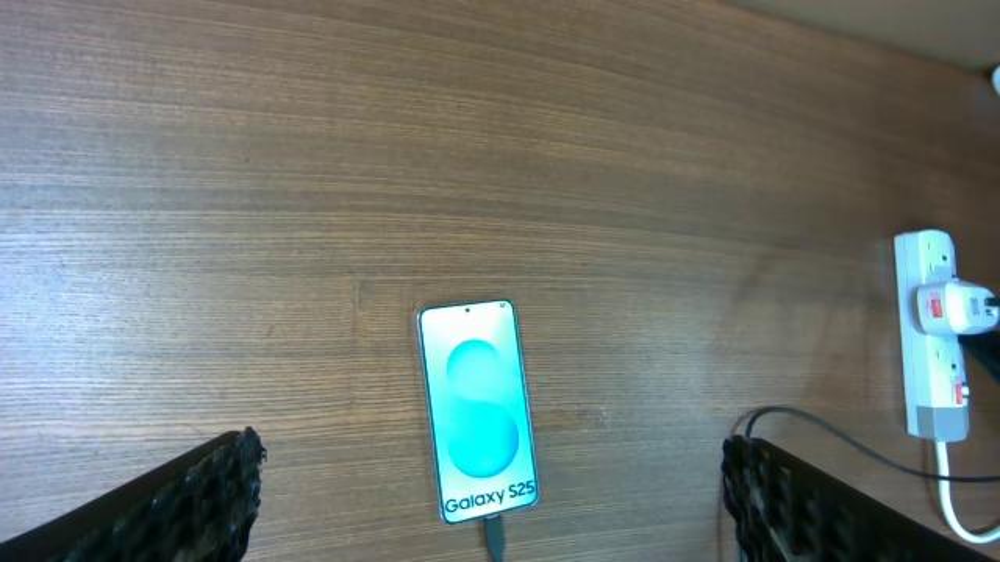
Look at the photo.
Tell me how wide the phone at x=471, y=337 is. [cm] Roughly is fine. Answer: About 7 cm
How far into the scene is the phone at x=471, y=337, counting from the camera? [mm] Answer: About 349 mm
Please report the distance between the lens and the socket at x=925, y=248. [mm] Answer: About 493 mm
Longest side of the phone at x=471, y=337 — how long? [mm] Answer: About 142 mm
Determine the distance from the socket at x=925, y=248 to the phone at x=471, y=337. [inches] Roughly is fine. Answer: About 18 in
